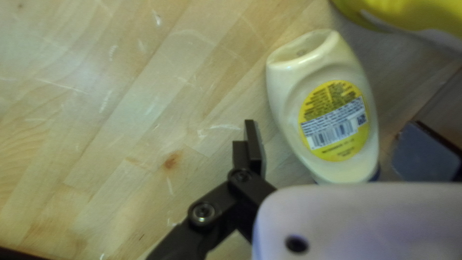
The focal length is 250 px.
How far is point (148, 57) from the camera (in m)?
0.166
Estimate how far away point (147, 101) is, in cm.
18.3
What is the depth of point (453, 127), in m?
0.181
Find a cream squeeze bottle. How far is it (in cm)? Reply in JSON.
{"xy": [289, 92], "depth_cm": 14.8}
